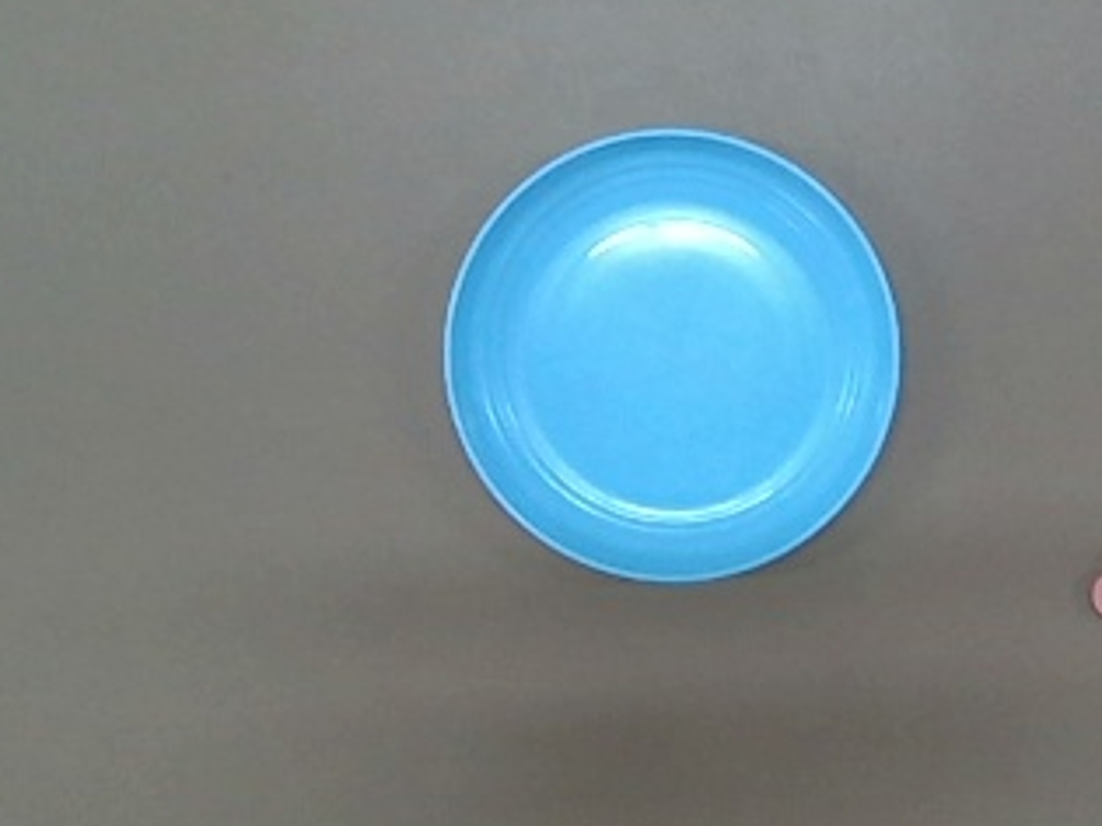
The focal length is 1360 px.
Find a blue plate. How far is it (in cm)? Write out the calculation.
Position in the image: (673, 341)
Opposite edges: (446, 355), (897, 355)
Size in pixels = 897 - 446 = 451 px
Real size ~ 19.7 cm
Depth = focal length * real size / size in pixels = 1360 * 19.7 / 451 = 59.4 cm
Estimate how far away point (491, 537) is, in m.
0.624
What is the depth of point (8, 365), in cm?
61.2
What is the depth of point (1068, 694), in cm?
63.6
